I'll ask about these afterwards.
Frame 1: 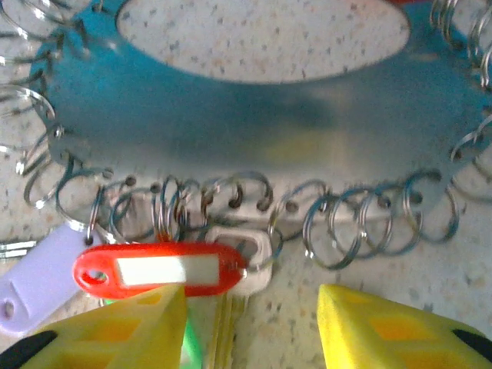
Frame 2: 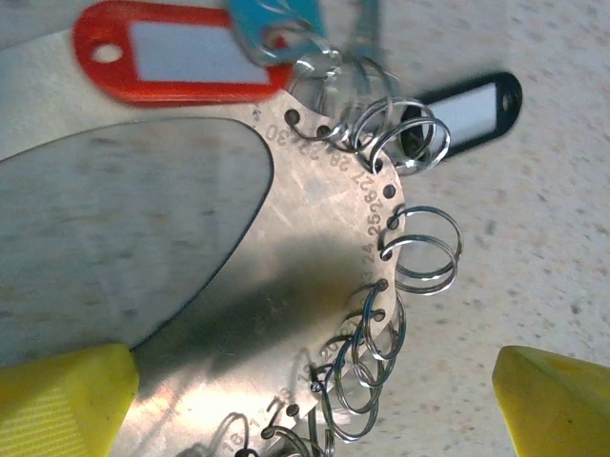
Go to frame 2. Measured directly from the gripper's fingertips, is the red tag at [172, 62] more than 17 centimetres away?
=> Nope
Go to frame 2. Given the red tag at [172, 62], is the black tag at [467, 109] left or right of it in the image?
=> Right
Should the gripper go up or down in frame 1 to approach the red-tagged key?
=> Up
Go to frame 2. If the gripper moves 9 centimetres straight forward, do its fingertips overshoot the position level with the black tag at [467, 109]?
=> Yep
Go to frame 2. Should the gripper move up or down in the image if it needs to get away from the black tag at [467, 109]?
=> Down
